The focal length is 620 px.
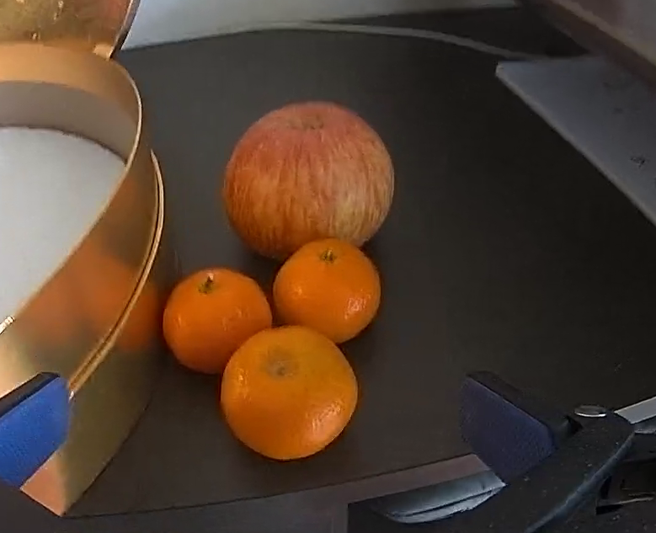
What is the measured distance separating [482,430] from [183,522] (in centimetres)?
14.4

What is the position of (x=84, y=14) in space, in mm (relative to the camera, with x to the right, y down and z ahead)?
(-177, -184, 410)

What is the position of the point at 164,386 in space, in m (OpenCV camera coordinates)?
(-0.067, 0.051, 0.253)

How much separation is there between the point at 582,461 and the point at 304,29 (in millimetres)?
545

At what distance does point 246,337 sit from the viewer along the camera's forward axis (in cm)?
24.5

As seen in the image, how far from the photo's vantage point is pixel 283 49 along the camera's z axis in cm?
52.7

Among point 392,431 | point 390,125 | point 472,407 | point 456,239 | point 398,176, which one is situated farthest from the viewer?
point 390,125

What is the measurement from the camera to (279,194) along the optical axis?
27.3cm

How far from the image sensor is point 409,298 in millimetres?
288

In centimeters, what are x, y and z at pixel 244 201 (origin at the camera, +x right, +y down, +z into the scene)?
(-3.8, -2.9, 28.2)

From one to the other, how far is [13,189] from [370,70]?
28.8 centimetres

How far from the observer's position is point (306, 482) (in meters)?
0.220

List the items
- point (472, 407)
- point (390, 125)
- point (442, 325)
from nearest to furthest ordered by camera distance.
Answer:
point (472, 407) → point (442, 325) → point (390, 125)

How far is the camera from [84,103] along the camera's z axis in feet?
1.180

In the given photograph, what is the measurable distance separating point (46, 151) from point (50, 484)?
249 mm

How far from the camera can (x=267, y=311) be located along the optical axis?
0.255 metres

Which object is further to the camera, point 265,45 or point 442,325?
point 265,45

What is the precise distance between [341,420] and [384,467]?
27 millimetres

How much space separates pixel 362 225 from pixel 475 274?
0.201 feet

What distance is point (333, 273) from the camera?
25.6cm

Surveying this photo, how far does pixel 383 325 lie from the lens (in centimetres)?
27.7

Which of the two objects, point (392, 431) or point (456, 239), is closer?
point (392, 431)

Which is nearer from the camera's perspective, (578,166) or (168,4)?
(578,166)
